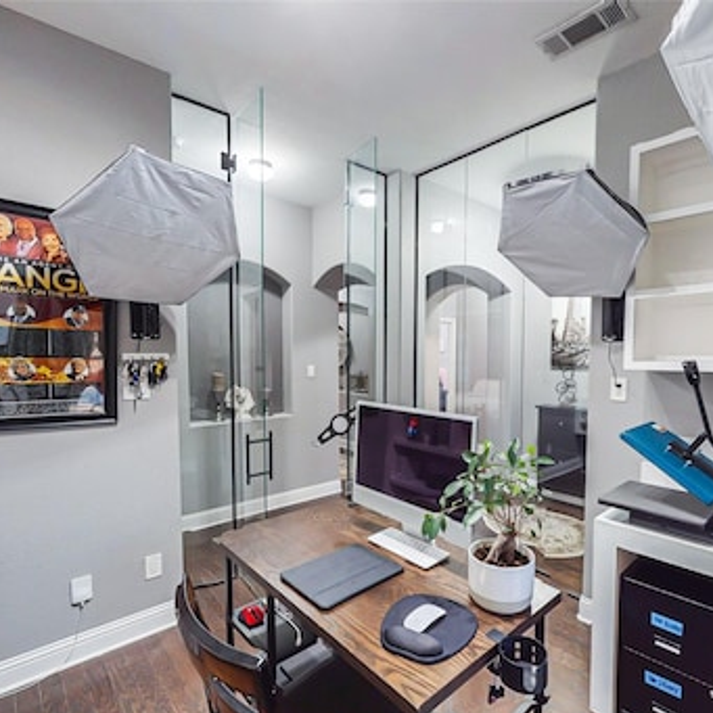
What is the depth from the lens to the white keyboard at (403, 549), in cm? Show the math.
Edges: (375, 532), (443, 563)
True size parallel to the image plane ~ 27.0 cm
Size in pixels = sqrt((443 - 375)**2 + (563 - 532)**2) = 75 px
Focal length ~ 460 px
Distance from the camera = focal length * true size / size in pixels = 460 * 27.0 / 75 = 165.6 cm
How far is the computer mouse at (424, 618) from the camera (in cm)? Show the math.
Edges: (407, 629), (437, 605)
True size parallel to the image plane ~ 10.2 cm
Size in pixels = sqrt((437 - 407)**2 + (629 - 605)**2) = 38 px
Distance from the camera = focal length * true size / size in pixels = 460 * 10.2 / 38 = 123.5 cm
